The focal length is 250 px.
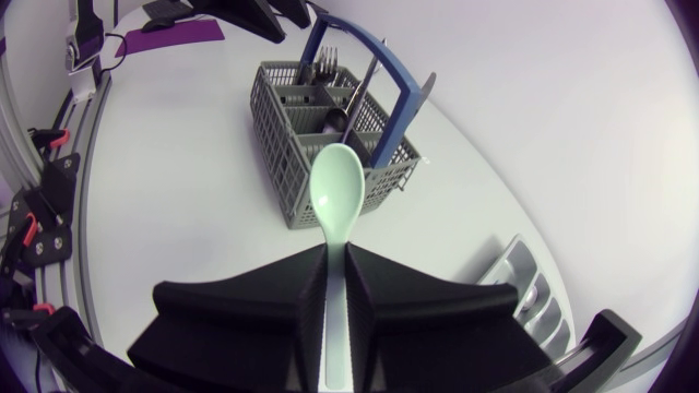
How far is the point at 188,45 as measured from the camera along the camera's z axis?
523 mm

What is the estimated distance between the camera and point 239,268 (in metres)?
0.254

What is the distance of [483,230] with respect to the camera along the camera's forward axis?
0.435 m

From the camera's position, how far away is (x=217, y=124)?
14.80 inches

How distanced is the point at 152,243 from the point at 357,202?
26.6 centimetres

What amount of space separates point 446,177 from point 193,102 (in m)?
0.532

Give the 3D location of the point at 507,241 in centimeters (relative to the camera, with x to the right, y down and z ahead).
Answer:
(36.6, 12.6, 44.2)

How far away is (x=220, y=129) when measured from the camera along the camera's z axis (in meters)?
0.372

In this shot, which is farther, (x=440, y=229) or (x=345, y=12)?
(x=345, y=12)

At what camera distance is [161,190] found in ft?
0.887

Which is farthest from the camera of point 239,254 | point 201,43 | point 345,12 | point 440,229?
point 345,12

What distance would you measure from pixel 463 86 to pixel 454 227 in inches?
18.71

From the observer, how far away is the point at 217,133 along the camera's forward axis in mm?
364

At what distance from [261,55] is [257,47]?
5.5 cm

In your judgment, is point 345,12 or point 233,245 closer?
point 233,245

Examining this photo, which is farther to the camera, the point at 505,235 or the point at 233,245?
the point at 505,235

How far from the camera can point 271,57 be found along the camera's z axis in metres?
0.587

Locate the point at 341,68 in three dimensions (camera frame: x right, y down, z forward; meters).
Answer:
(0.003, -0.194, 0.385)

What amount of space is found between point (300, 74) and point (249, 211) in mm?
224

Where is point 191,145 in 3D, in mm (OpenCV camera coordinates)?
(-227, -59, 331)

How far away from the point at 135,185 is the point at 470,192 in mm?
618

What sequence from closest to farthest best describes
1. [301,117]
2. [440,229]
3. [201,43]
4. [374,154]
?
[374,154], [301,117], [440,229], [201,43]

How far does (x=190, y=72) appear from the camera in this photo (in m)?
0.445
